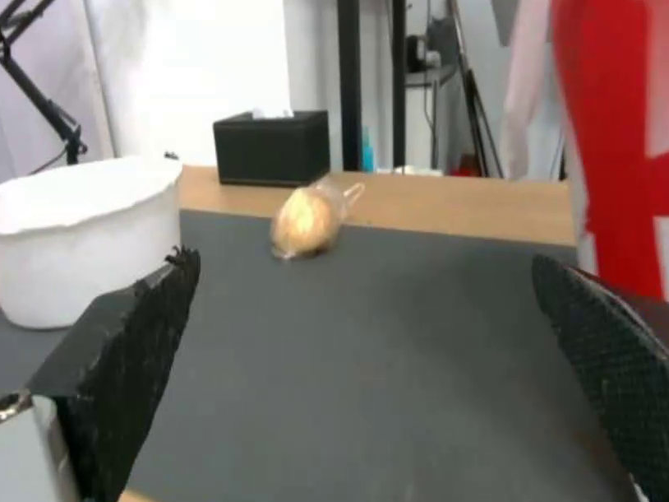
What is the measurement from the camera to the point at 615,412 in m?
0.086

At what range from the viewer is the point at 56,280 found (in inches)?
15.34

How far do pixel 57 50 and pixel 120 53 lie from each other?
15.2 centimetres

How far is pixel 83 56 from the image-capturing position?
3.174ft

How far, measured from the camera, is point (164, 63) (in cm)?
95.1

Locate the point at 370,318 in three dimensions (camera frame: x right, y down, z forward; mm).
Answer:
(35, 50, 396)

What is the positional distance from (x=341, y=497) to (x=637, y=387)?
0.661 feet

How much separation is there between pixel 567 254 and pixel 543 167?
258.9 cm

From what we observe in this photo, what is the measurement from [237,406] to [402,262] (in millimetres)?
244

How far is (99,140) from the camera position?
1023 mm

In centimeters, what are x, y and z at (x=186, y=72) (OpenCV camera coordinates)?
(-34.6, -31.1, 93.6)

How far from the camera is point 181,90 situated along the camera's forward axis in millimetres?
955

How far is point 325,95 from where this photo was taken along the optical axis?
40.80 inches

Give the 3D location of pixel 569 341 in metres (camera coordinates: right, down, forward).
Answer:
(0.061, 0.018, 0.103)

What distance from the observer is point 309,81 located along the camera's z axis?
0.950 metres

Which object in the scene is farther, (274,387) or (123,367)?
(274,387)

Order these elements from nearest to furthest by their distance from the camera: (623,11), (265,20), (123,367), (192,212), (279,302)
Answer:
1. (123,367)
2. (623,11)
3. (279,302)
4. (192,212)
5. (265,20)

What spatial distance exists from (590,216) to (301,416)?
215 millimetres

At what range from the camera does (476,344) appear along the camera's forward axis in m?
0.350

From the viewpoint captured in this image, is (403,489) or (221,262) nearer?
(403,489)

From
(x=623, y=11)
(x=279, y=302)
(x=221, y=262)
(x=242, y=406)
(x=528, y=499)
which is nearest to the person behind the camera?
(x=623, y=11)

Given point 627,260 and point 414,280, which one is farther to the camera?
point 414,280

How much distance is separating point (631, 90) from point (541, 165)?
288.6 cm
